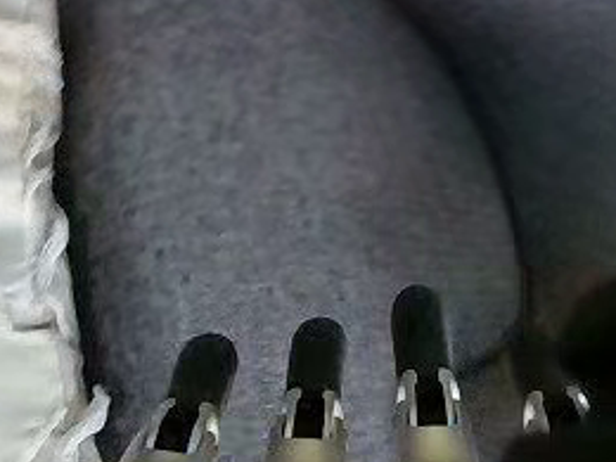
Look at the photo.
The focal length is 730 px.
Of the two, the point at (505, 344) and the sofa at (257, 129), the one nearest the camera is the sofa at (257, 129).
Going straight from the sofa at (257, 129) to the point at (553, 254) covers 0.474 meters.
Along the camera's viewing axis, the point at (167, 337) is 0.459 meters out.
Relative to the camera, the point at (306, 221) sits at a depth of 0.554 meters.
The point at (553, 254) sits 0.868 meters from the camera.
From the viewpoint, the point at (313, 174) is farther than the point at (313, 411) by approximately 0.436 meters.
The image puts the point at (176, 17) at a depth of 0.532 meters.
